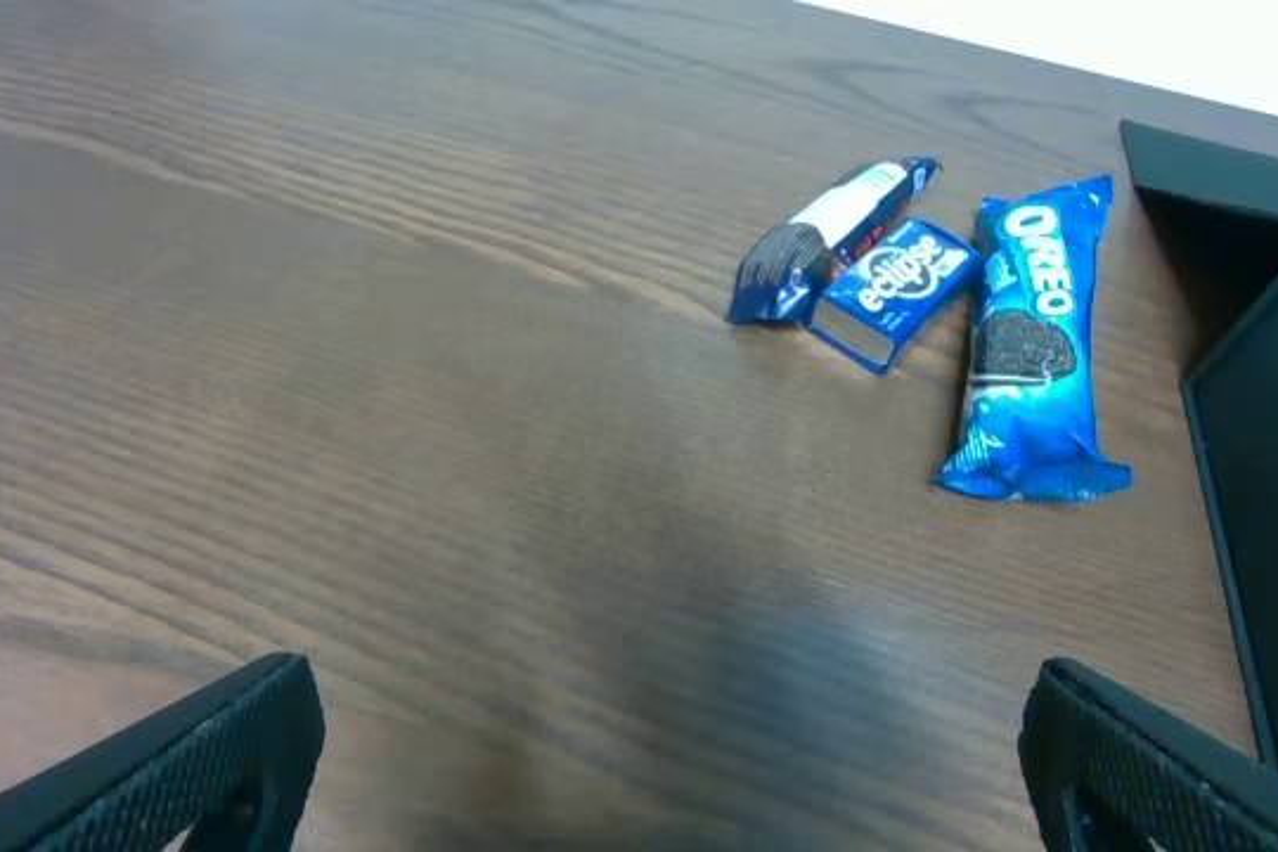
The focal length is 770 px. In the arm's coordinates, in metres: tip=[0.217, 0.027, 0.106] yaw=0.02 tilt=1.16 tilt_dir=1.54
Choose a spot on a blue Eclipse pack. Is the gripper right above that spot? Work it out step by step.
Blue Eclipse pack: at (921, 268)
Where the gripper would land: below the image
Error right in the image: about 0.117 m
Error up in the image: about 0.219 m
Image right, in the arm's axes = (cos(yaw), sin(yaw)) = (cos(0.02), sin(0.02)) = (1.000, 0.020)
Image up, in the arm's axes = (-sin(yaw), cos(yaw)) = (-0.020, 1.000)
Move = error right * image right + error up * image up = 0.117 * (1.000, 0.020) + 0.219 * (-0.020, 1.000) = (0.113, 0.221) m
Target = tip + move = (0.217, 0.027) + (0.113, 0.221) = (0.330, 0.248) m
Length of the move = sqrt(0.113^2 + 0.221^2) = 0.248 m
Lined up (within 0.02 m)? 0.248 >= 0.02, so no
